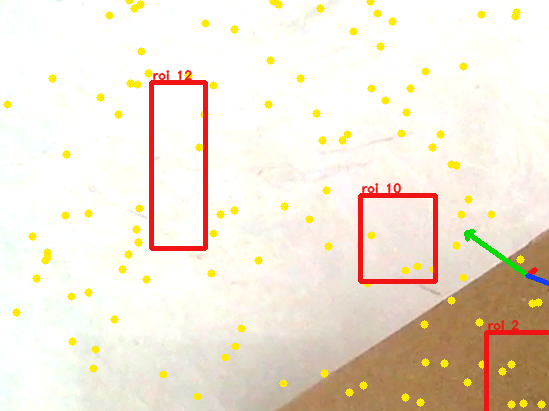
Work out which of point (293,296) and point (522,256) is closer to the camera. Point (522,256)
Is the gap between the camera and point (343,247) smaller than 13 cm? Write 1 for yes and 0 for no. 0
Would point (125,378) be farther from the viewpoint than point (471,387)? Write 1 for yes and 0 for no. 1
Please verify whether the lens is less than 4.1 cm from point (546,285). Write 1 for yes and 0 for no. 0
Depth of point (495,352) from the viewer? 9.9 cm
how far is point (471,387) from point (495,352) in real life 0.8 cm
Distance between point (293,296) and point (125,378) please 5.7 cm
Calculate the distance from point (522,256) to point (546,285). 0.7 cm
